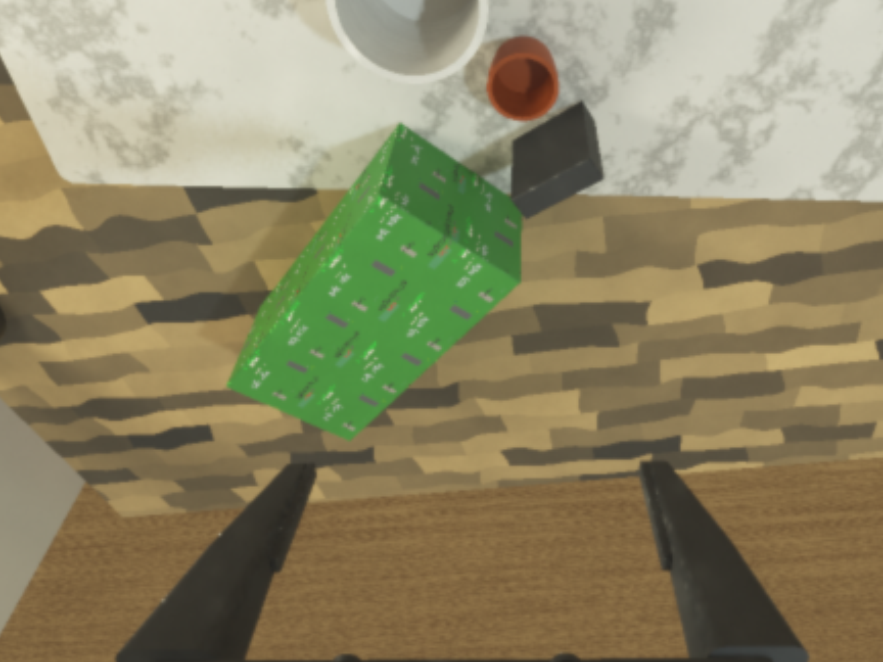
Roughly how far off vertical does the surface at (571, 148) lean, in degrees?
0 degrees
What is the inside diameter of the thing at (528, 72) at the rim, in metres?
0.032 m
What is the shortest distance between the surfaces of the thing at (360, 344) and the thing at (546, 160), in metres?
0.027 m
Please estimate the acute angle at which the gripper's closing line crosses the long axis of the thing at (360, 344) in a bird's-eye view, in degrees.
51 degrees
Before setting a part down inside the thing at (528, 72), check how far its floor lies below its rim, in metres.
0.025 m
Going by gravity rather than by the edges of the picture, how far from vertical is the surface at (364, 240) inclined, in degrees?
90 degrees
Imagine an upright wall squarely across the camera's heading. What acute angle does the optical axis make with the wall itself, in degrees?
45 degrees
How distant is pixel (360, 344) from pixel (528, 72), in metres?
0.181 m
